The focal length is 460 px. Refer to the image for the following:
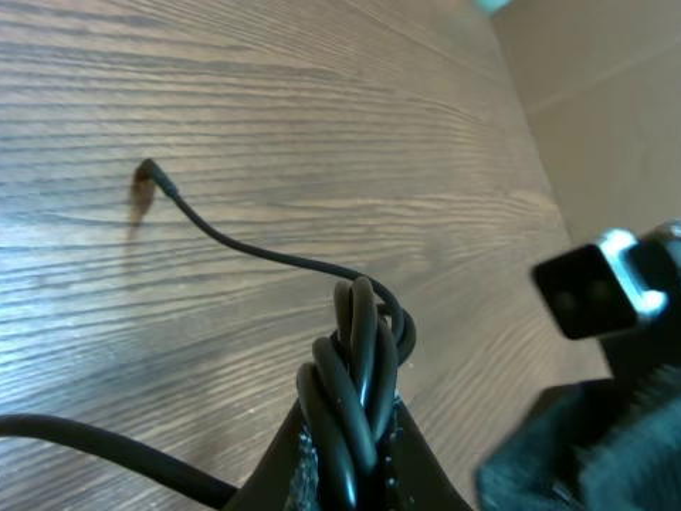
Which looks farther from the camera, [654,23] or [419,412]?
[654,23]

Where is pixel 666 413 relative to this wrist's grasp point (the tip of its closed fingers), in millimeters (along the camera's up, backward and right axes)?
(-16, -44, 99)

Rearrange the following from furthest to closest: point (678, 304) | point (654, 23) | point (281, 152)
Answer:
point (654, 23) > point (281, 152) > point (678, 304)

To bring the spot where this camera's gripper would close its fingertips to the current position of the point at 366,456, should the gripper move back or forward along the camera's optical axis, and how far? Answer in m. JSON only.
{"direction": "back", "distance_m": 0.021}

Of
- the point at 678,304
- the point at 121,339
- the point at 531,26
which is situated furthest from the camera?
the point at 531,26

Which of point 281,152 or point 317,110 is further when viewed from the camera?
point 317,110

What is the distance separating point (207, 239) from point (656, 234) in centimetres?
22.2

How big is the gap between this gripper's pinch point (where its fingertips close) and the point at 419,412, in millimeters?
283

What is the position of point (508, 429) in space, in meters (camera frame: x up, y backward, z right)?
(-0.175, -0.455, 0.169)

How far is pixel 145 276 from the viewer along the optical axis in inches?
9.04

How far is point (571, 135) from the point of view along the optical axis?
32.70 inches

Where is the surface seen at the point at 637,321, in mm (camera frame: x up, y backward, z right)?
(-28, -188, 125)

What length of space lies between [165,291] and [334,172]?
178 mm

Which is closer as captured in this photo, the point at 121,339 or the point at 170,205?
the point at 121,339

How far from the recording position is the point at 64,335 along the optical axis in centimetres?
19.6

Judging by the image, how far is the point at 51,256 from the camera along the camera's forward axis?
0.662ft

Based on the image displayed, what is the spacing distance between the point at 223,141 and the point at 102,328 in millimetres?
138

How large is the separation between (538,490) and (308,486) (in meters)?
0.139

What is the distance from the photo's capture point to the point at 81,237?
21.3 cm

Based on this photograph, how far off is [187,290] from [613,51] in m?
0.847

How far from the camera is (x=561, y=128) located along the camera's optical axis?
83.9 cm

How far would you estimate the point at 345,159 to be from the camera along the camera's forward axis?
38.4 cm

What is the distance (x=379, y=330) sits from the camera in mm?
95

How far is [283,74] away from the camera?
1.170 ft

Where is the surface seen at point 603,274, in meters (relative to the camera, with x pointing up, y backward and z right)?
(-0.008, -0.193, 0.113)

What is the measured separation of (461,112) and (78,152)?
1.680 ft

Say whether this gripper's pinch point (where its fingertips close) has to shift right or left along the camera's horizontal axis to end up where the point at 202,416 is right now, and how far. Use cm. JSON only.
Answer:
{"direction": "left", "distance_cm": 7.1}
